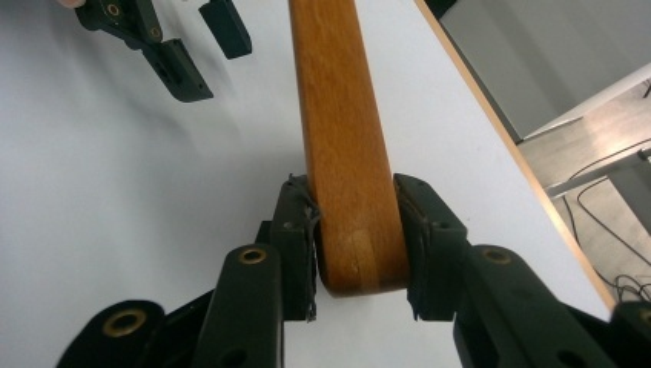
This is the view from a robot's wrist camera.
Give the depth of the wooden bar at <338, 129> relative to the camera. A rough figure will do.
9 centimeters
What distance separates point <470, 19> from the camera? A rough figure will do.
156 centimeters
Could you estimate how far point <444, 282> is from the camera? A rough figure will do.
8 centimeters
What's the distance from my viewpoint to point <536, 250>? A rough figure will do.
34 centimeters
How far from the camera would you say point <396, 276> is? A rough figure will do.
8 centimeters
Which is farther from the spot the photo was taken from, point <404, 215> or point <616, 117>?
point <616, 117>
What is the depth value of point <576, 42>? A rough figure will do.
128 centimeters
